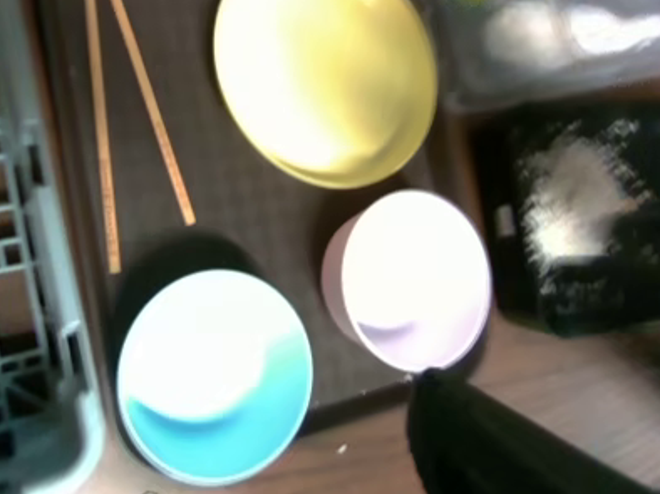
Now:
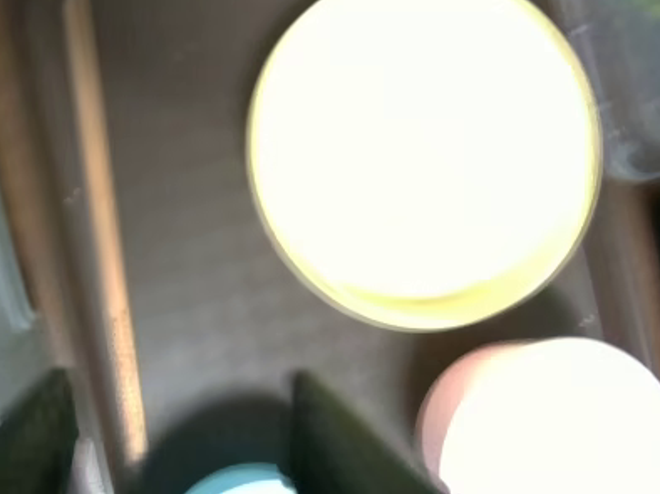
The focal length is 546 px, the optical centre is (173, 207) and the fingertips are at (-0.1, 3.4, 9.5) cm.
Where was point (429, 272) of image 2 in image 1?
[328, 154]
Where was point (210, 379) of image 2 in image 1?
[172, 222]
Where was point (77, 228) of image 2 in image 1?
[78, 94]
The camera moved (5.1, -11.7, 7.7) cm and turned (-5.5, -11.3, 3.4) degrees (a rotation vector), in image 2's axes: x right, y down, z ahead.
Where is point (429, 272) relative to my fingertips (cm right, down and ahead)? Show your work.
In image 1: (328, 154)
Lens distortion: small
Corrected for the turn = (328, 154) rotated by (5.5, 11.3, -3.4) degrees = (451, 80)
Shift in y = 80 − 272 = -192 px
Pixels from centre = 80 − 207 = -127 px
Depth = (focal length × move down − pixels from centre × move ahead) ÷ shift = (546 × (-11.7) − (-127) × 7.7) ÷ (-192) = (-6388.2 − (-977.9)) ÷ (-192) = -5410.3 ÷ (-192) = 28.2 cm
Right of the camera = (x − centre x) × depth ÷ focal length = (429 − 173) × 28.2 ÷ 546 = 13.2 cm
Down from the camera = (y − centre y) × depth ÷ focal length = (272 − 207) × 28.2 ÷ 546 = 3.4 cm
Offset = (right, down, depth) − fingertips = (13.2, 3.4, 28.2) − (-0.1, 3.4, 9.5) = (13.3, 0.0, 18.7) cm
Between the fingers? no
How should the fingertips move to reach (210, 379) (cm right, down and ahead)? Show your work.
In image 1: (172, 222)
Lens distortion: small
Corrected for the turn = (172, 222) rotated by (5.5, 11.3, -3.4) degrees = (281, 166)
Shift in y = 166 − 379 = -213 px
Pixels from centre = 166 − 207 = -41 px
Depth = (focal length × move down − pixels from centre × move ahead) ÷ shift = (546 × (-11.7) − (-41) × 7.7) ÷ (-213) = (-6388.2 − (-315.7)) ÷ (-213) = -6072.5 ÷ (-213) = 28.5 cm
Right of the camera = (x − centre x) × depth ÷ focal length = (210 − 173) × 28.5 ÷ 546 = 1.9 cm
Down from the camera = (y − centre y) × depth ÷ focal length = (379 − 207) × 28.5 ÷ 546 = 9.0 cm
Offset = (right, down, depth) − fingertips = (1.9, 9.0, 28.5) − (-0.1, 3.4, 9.5) = (2.0, 5.6, 19.0) cm
Between the fingers? no
